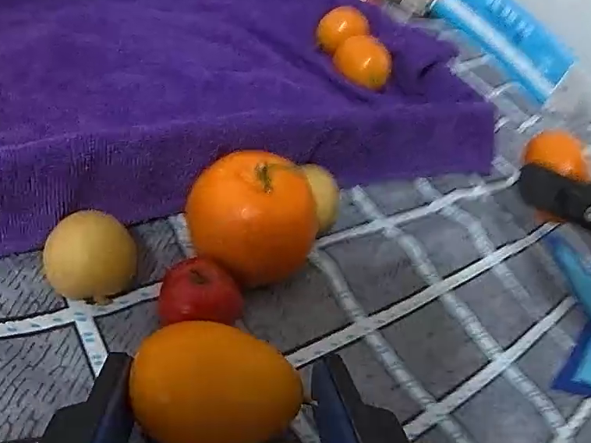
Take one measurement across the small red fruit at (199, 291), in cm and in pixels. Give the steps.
Real size: about 2.3 cm
Edges: (159, 293), (241, 289)
Size in the image = sqrt((241 - 159)^2 + (293 - 289)^2) = 82 px
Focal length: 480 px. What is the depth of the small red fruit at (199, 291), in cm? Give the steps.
Distance from the camera = focal length * real size / size in the image = 480 * 2.3 / 82 = 13.5 cm
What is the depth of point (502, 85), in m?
0.332
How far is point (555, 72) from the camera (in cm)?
31.2
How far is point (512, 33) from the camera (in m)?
0.338
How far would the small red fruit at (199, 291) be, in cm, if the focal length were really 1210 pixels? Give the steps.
Distance from the camera = focal length * real size / size in the image = 1210 * 2.3 / 82 = 33.9 cm
